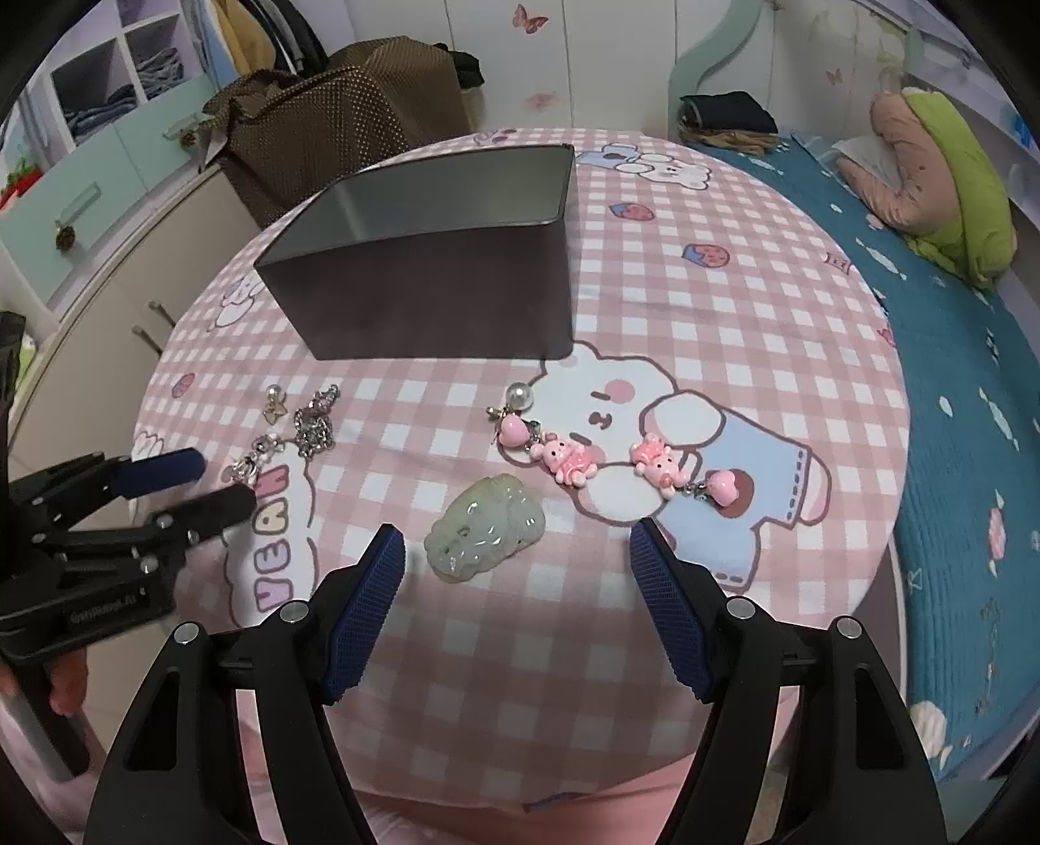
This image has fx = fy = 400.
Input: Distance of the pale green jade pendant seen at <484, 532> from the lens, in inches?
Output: 5.5 inches.
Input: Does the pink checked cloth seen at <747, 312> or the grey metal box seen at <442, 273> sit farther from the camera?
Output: The pink checked cloth.
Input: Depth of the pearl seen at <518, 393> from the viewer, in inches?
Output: 6.3 inches.
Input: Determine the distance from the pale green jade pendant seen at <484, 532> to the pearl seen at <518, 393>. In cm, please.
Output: 5.6 centimetres.
